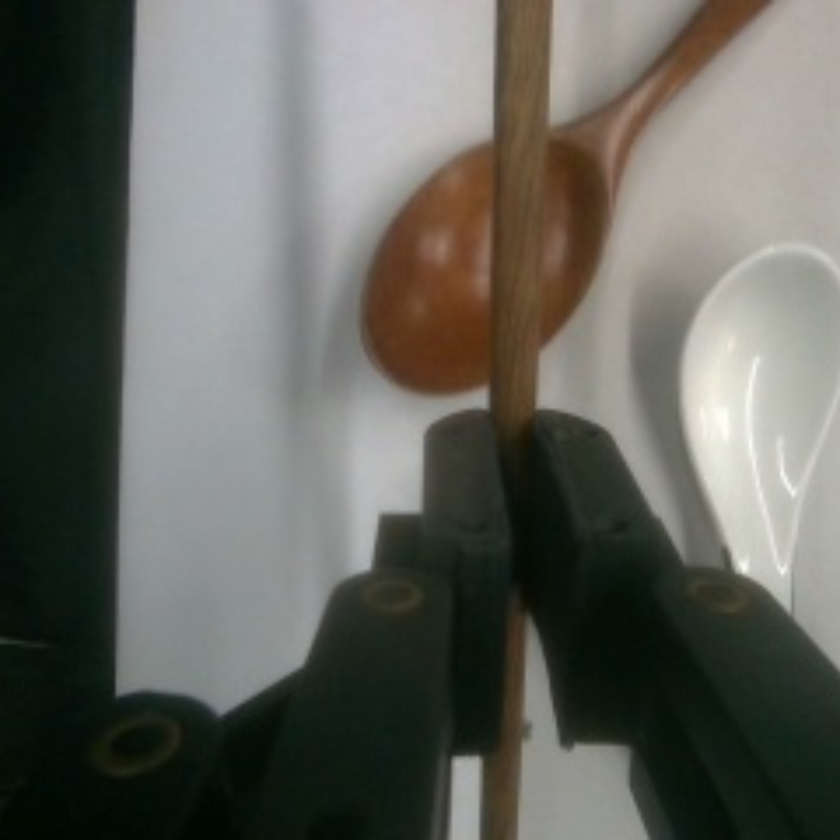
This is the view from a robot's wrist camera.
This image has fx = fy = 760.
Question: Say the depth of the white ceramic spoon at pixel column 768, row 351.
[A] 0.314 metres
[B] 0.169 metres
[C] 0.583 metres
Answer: B

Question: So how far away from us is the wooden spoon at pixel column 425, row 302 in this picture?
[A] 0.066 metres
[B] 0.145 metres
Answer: B

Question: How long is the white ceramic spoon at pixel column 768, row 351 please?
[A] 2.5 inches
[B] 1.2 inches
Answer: A

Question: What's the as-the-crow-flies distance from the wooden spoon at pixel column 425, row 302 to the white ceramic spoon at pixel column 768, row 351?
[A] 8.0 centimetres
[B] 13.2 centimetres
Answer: A

